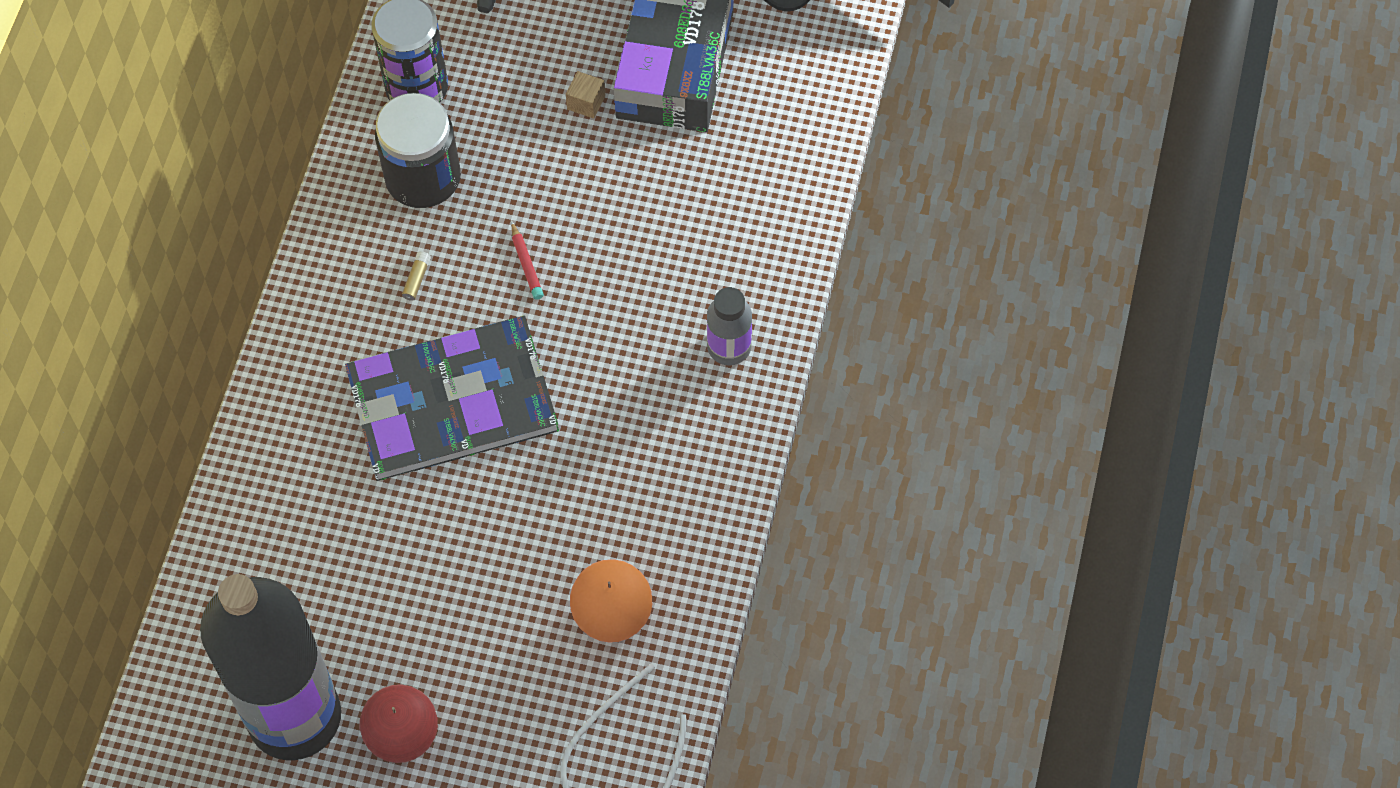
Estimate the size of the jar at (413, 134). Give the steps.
Actual size ≈ 11.9 cm
Edge pixels: (404, 94), (431, 206)
Size in pixels = √((431 - 404)² + (206 - 94)²) = 115 px
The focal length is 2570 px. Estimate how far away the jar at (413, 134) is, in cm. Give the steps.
Distance from the camera = focal length × actual size / size in pixels = 2570 × 11.9 / 115 = 265.9 cm
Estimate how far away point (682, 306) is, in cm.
256.7
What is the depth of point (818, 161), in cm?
263.9
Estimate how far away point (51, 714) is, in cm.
264.1
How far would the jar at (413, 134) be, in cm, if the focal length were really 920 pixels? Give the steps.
Distance from the camera = focal length × actual size / size in pixels = 920 × 11.9 / 115 = 95.2 cm
